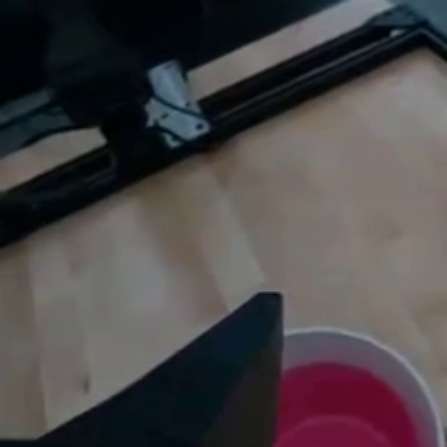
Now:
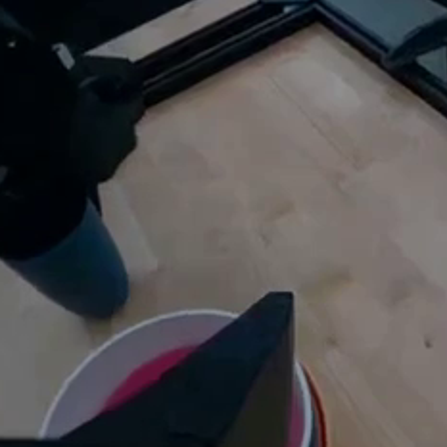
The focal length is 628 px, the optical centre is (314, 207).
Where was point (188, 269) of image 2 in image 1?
[296, 287]
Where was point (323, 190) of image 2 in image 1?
[433, 215]
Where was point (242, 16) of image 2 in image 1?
[348, 39]
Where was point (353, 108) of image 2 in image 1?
out of view
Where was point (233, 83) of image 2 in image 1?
[338, 105]
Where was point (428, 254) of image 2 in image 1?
out of view
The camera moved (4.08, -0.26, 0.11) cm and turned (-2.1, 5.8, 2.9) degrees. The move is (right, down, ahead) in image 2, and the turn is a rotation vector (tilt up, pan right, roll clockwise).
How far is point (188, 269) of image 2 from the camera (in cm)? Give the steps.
In image 1: (296, 287)
Lens distortion: small
Corrected for the turn = (296, 287) rotated by (2.1, -5.8, -2.9) degrees = (236, 267)
Shift in x = 236 - 188 = 48 px
Pixels from centre = 236 - 314 = -78 px
Depth = (focal length * move right - pixels from centre * move ahead) / shift = (628 * 4.08 - (-78) * 0.11) / 48 = (2562.24 - (-8.58)) / 48 = 2570.82 / 48 = 53.6 cm
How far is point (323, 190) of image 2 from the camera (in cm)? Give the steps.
In image 1: (433, 215)
Lens distortion: small
Corrected for the turn = (433, 215) rotated by (2.1, -5.8, -2.9) degrees = (368, 188)
Shift in x = 368 - 323 = 45 px
Pixels from centre = 368 - 314 = 54 px
Depth = (focal length * move right - pixels from centre * move ahead) / shift = (628 * 4.08 - 54 * 0.11) / 45 = (2562.24 - 5.94) / 45 = 2556.3 / 45 = 56.8 cm
